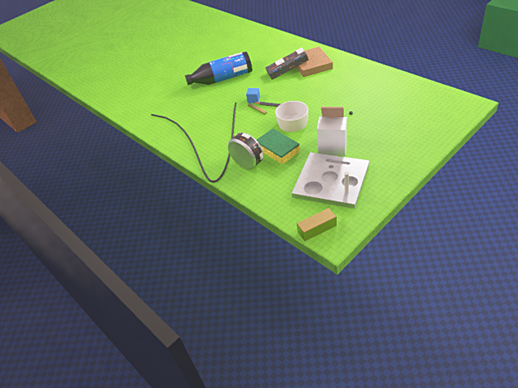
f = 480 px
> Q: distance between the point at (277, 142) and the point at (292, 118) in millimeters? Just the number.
129
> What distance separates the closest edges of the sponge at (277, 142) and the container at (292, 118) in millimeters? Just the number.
28
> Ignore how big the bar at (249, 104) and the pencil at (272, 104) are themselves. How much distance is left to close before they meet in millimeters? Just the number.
8
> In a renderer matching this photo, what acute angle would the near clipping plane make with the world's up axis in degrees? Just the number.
45
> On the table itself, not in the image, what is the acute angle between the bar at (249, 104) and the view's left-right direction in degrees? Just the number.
46
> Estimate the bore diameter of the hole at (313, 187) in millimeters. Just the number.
41
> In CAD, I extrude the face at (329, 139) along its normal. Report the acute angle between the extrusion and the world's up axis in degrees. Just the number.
90
